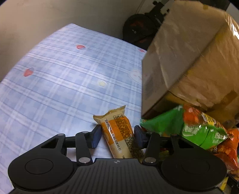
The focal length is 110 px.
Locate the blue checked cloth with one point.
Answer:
[60, 83]

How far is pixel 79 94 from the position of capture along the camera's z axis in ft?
0.69

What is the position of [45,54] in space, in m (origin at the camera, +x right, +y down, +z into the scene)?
(-0.200, -0.121, 0.238)

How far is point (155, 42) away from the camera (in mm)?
250

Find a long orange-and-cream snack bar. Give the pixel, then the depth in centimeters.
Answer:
(118,131), 13.8 centimeters

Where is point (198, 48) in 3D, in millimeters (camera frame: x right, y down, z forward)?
(96, -60, 97)

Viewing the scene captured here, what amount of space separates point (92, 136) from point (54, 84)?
161mm

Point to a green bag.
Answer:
(186,126)

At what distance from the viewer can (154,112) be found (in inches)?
7.55

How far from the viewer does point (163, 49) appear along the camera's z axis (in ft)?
0.65

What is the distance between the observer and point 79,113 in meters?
0.19

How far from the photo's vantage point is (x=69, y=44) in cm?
29.3

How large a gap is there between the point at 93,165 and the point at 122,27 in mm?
1488

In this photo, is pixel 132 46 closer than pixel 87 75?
No

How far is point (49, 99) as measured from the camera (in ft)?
0.59

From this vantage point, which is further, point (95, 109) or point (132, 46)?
point (132, 46)

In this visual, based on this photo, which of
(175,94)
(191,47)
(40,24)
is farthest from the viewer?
(40,24)

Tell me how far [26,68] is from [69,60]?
120 millimetres

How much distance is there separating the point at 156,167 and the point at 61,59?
0.29m

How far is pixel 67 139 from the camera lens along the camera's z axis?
87mm
